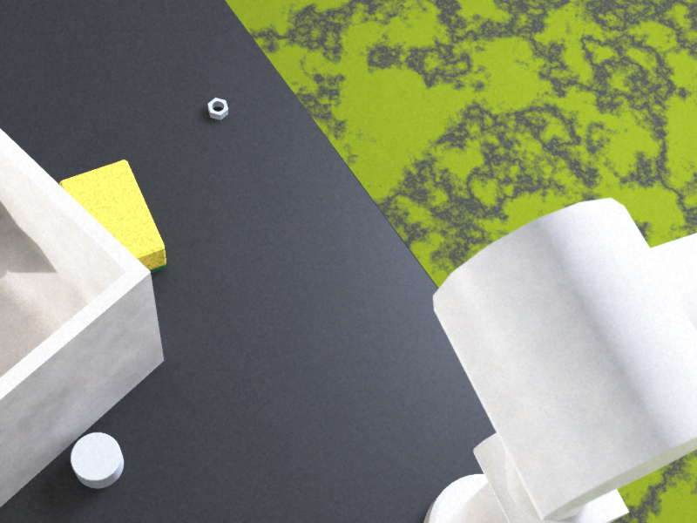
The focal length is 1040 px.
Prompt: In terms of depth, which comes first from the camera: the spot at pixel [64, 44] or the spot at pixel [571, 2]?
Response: The spot at pixel [64, 44]

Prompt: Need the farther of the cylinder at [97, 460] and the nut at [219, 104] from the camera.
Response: The nut

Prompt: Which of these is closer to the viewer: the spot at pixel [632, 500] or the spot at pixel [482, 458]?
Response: The spot at pixel [482, 458]

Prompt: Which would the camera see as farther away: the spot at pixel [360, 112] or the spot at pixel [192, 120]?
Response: The spot at pixel [360, 112]

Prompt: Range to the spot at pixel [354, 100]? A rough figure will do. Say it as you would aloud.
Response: Sixty-eight inches

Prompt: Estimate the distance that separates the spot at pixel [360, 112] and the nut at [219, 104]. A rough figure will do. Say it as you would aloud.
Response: Thirty-two inches

